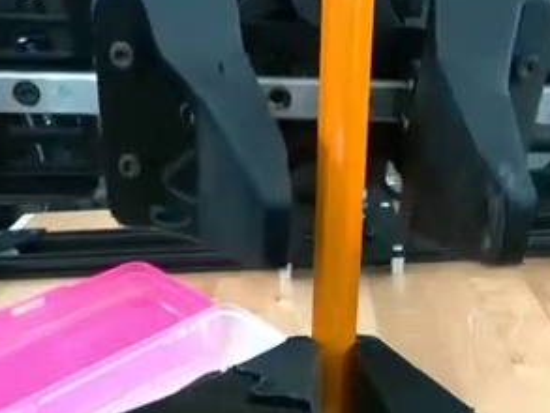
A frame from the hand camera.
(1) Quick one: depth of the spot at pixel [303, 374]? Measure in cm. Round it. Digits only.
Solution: 8
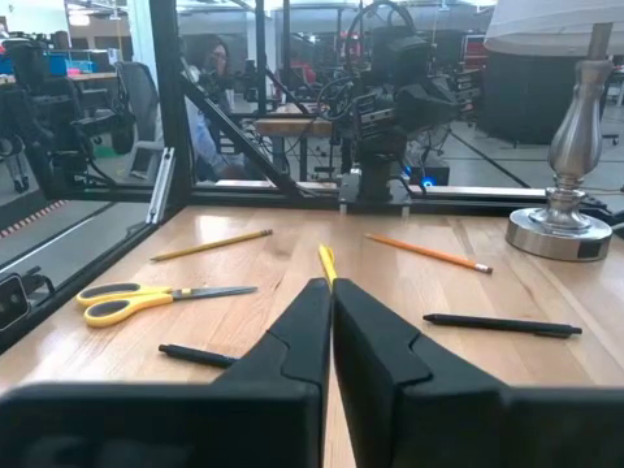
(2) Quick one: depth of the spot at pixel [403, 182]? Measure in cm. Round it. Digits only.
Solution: 74
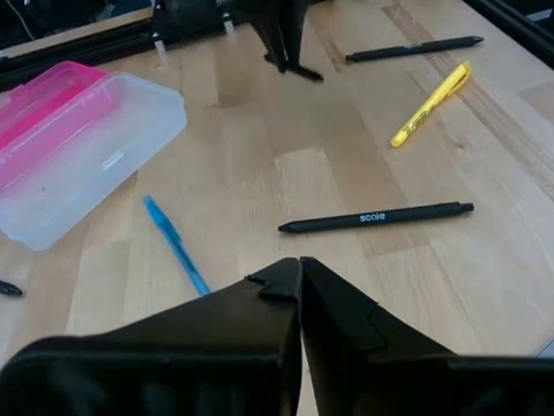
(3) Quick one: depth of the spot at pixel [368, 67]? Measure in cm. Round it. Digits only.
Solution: 43
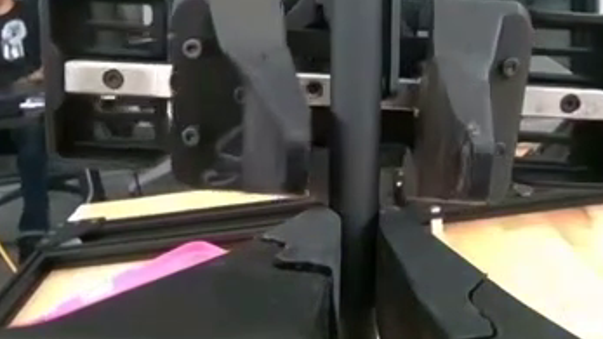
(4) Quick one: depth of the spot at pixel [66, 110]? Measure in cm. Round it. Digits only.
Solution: 18
